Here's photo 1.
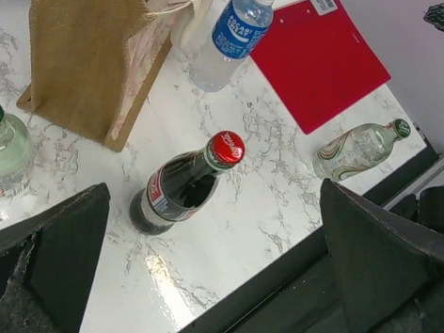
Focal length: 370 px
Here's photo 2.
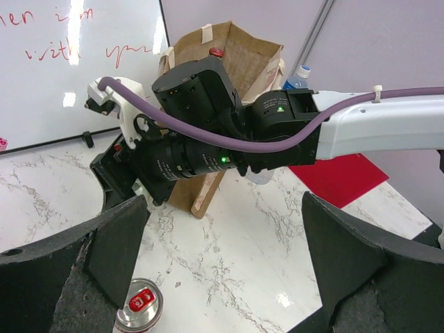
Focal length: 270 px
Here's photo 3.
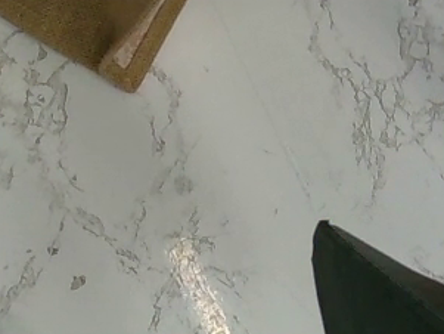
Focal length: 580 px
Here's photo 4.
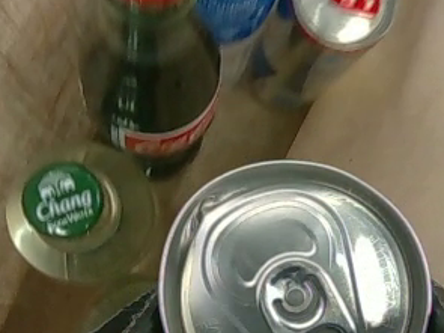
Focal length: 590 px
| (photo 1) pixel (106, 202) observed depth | 145 mm |
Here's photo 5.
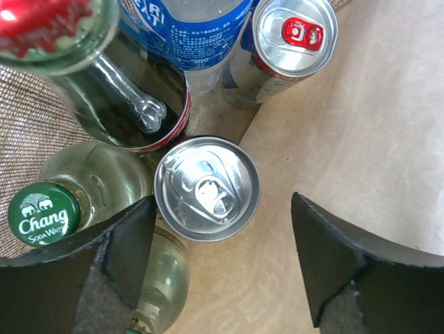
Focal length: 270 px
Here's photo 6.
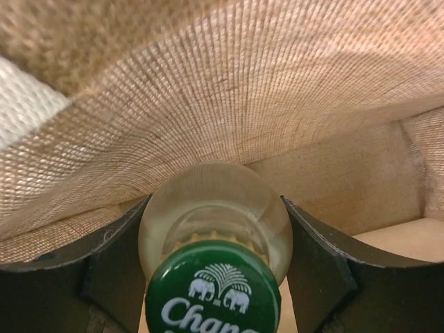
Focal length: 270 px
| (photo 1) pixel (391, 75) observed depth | 836 mm |
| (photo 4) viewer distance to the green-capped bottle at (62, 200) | 209 mm |
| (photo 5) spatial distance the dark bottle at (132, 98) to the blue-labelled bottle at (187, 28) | 55 mm |
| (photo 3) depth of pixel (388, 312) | 104 mm |
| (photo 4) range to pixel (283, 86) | 351 mm |
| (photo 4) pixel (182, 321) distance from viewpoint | 114 mm |
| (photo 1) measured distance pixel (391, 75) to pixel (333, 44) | 183 mm |
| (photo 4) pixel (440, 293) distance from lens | 122 mm |
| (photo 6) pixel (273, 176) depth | 285 mm |
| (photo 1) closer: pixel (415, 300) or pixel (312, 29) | Pixel (415, 300) |
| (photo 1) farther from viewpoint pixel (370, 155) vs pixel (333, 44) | Pixel (333, 44) |
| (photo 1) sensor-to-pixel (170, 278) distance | 471 mm |
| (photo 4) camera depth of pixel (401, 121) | 271 mm |
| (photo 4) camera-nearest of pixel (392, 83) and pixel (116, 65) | Pixel (116, 65) |
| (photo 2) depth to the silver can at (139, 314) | 264 mm |
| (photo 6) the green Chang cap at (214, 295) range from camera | 78 mm |
